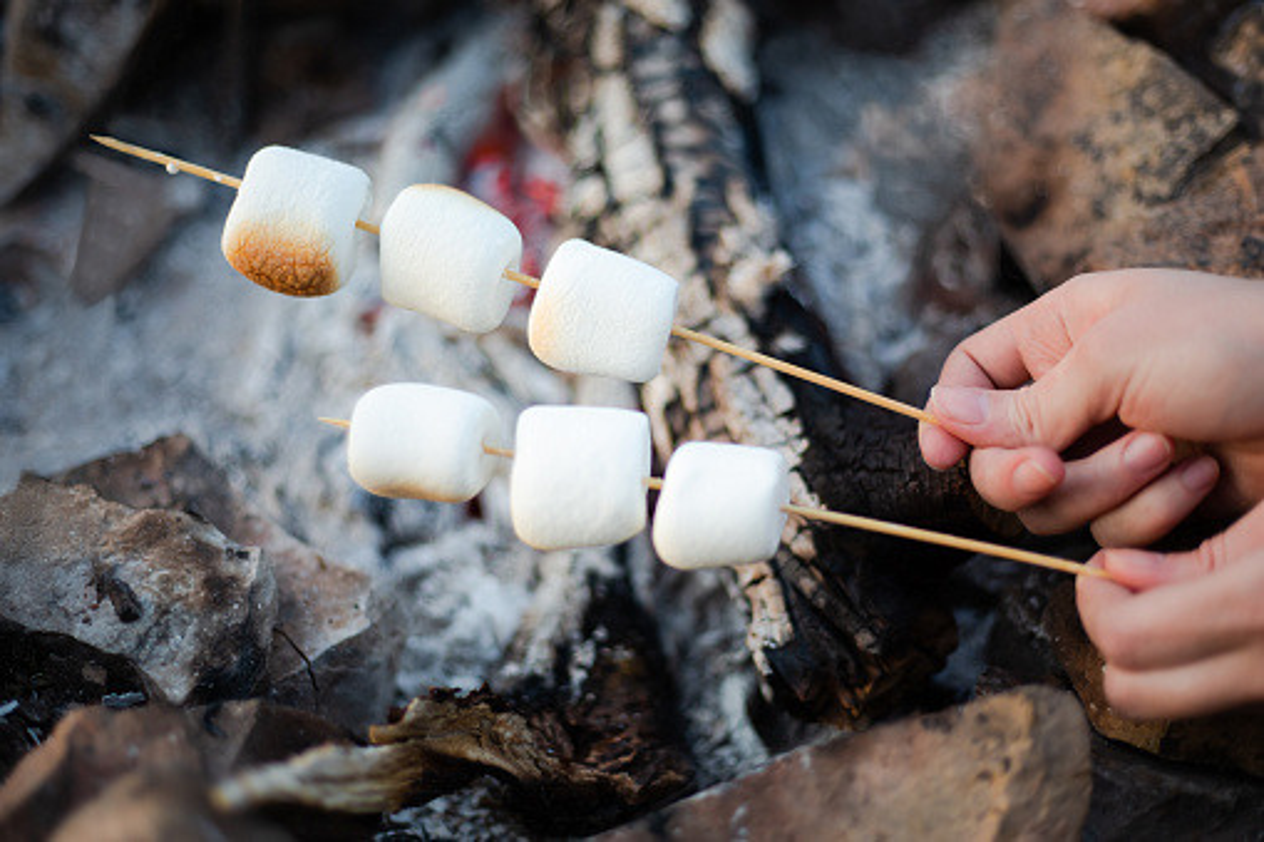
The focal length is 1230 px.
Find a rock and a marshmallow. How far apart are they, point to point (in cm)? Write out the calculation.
Rock: at (309, 584), depth ~ 30.7 cm
Marshmallow: at (423, 443), depth ~ 25.1 cm
Offset in the image plane ~ 5.3 cm
Depth offset = 30.7 - 25.1 = 5.6 cm
Total distance = sqrt(offset in the image plane**2 + depth offset**2) = sqrt(5.3**2 + 5.6**2) = 7.7 cm
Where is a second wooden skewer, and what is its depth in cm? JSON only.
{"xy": [872, 522], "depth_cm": 24.8}
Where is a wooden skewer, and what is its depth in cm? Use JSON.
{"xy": [522, 276], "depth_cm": 26.8}
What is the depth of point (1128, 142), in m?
0.352
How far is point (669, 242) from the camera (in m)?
0.343
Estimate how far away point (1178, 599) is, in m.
0.217
